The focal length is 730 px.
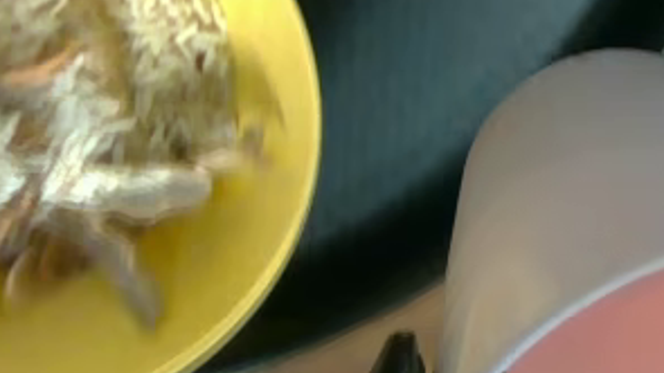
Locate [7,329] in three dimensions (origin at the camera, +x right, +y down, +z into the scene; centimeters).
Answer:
(-6.7, 3.0, 17.0)

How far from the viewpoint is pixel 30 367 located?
16.5cm

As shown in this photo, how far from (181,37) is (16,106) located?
3.5cm

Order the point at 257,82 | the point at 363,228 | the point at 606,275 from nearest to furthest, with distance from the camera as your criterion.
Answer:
the point at 606,275 → the point at 257,82 → the point at 363,228

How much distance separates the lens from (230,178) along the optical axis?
167mm

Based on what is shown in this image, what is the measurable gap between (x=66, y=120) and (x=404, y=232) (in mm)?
96

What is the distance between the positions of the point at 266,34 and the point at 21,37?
49 mm

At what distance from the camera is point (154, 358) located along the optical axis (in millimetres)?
163

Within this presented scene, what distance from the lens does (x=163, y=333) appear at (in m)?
0.166

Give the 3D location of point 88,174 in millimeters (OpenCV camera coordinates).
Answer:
(-51, -3, 167)

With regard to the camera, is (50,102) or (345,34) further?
(345,34)

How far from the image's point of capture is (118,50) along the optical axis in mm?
164

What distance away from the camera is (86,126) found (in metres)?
0.164

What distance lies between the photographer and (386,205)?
0.700 ft

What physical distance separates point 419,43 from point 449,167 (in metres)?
0.039

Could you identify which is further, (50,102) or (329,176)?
(329,176)

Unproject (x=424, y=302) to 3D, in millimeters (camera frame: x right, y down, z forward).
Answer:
(30, 36, 235)

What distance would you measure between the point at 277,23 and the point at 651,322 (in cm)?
9.1

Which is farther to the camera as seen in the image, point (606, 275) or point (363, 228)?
point (363, 228)

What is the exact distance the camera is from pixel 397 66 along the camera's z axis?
0.642ft

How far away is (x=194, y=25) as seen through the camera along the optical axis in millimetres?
166

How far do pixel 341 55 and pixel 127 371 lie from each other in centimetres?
8.9

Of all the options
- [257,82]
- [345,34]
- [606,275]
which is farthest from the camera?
[345,34]
